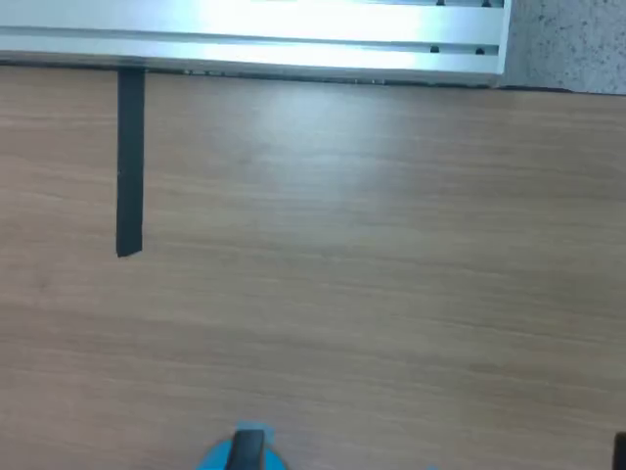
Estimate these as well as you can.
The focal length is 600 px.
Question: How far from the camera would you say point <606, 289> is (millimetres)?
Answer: 457

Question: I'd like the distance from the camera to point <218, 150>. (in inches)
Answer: 19.5

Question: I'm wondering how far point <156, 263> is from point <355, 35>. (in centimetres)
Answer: 25.5

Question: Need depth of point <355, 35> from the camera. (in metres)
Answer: 0.408

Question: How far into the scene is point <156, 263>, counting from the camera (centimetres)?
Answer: 51.8

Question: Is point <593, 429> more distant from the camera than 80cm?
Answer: No.

